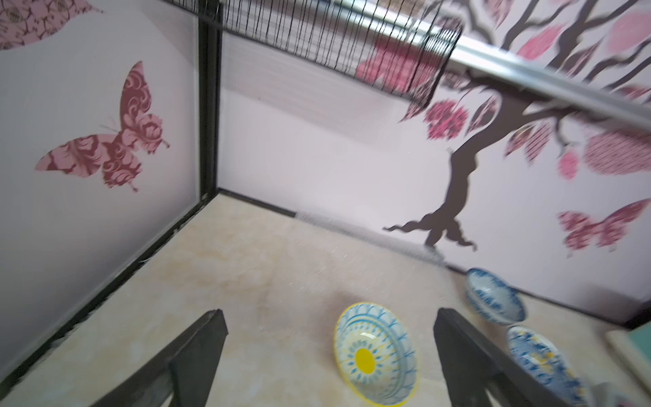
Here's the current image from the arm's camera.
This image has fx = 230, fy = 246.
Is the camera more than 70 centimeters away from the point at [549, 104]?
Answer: Nope
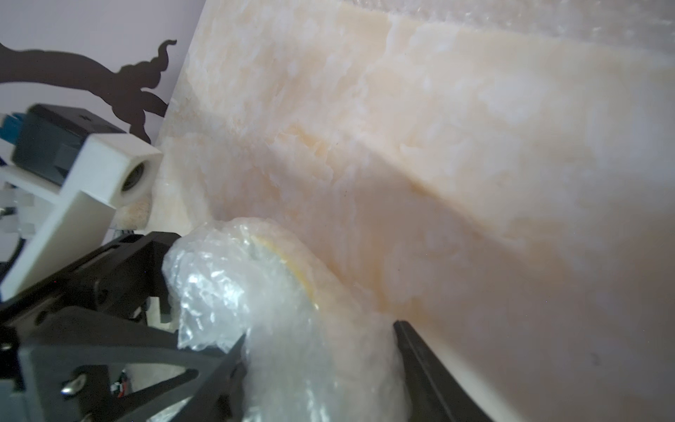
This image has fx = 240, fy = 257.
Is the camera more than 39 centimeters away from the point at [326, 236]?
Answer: Nope
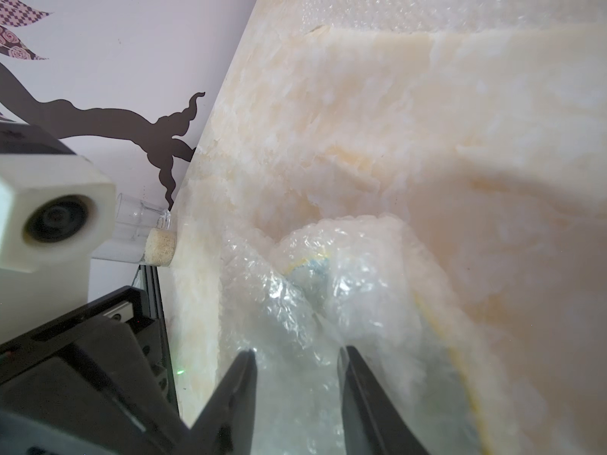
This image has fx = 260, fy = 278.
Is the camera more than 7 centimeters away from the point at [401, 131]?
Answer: Yep
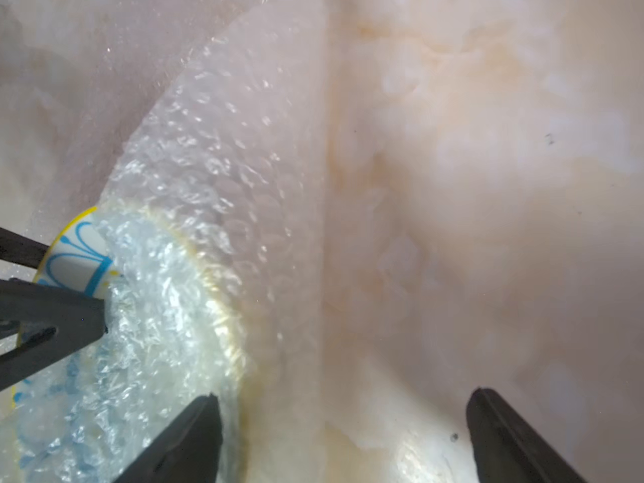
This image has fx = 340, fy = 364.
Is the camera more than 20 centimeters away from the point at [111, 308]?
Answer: Nope
